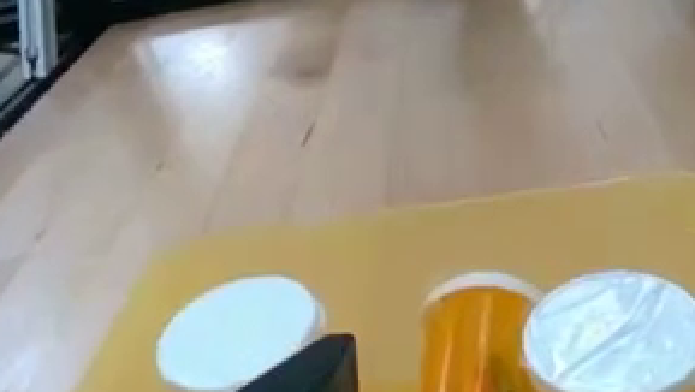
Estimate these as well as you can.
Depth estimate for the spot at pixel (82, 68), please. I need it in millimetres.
~668 millimetres
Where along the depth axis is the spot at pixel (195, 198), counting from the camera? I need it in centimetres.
~42.9 centimetres
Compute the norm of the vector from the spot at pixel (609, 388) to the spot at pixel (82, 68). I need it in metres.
~0.583 metres
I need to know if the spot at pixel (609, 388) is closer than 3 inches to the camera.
no
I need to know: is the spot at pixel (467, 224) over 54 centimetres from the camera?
no
